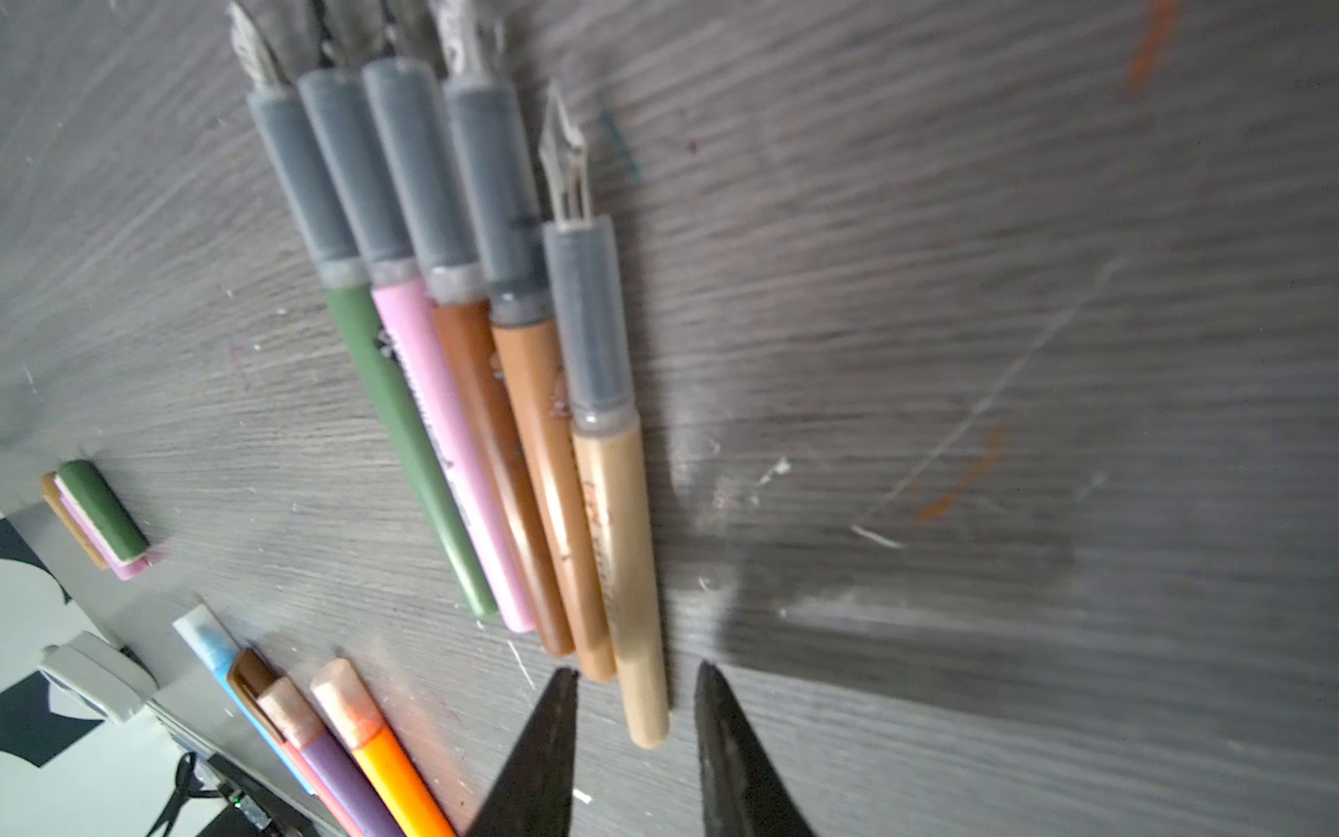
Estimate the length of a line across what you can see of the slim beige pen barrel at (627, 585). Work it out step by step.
Actual span ≈ 1.1 cm
Opposite edges: (601, 588), (656, 582)
Span in pixels = √((656 − 601)² + (588 − 582)²) = 55 px
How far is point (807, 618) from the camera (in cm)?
8.7
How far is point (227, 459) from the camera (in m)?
0.173
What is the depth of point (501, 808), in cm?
6.2
